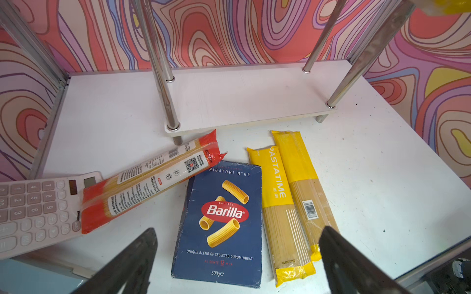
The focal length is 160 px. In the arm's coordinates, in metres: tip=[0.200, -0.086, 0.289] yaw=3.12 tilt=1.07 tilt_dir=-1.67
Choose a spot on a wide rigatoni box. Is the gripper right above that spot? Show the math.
Wide rigatoni box: at (218, 248)
Spot straight below the gripper: (215, 256)
Offset right in the image ≈ 0.004 m
Offset up in the image ≈ 0.010 m
Image right, in the arm's axes = (cos(yaw), sin(yaw)) = (cos(3.12), sin(3.12)) = (-1.000, 0.022)
Image up, in the arm's axes = (-sin(yaw), cos(yaw)) = (-0.022, -1.000)
Move = offset right × image right + offset up × image up = 0.004 × (-1.000, 0.022) + 0.010 × (-0.022, -1.000) = (-0.004, -0.010) m
Goal = tip + move = (0.200, -0.086) + (-0.004, -0.010) = (0.196, -0.096) m
Distance to move = √((-0.004)² + (-0.010)²) = 0.011 m
Lined up (within 0.02 m)? 0.011 < 0.02, so yes
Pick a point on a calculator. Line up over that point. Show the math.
Calculator: at (45, 224)
Spot straight below the gripper: (215, 256)
Offset right in the image ≈ -0.291 m
Offset up in the image ≈ 0.046 m
Image right, in the arm's axes = (cos(yaw), sin(yaw)) = (cos(3.12), sin(3.12)) = (-1.000, 0.022)
Image up, in the arm's axes = (-sin(yaw), cos(yaw)) = (-0.022, -1.000)
Move = offset right × image right + offset up × image up = -0.291 × (-1.000, 0.022) + 0.046 × (-0.022, -1.000) = (0.290, -0.052) m
Goal = tip + move = (0.200, -0.086) + (0.290, -0.052) = (0.490, -0.138) m
Distance to move = √(0.290² + (-0.052)²) = 0.295 m
Lined up to begin with (within 0.02 m)? 0.295 ≥ 0.02, so no
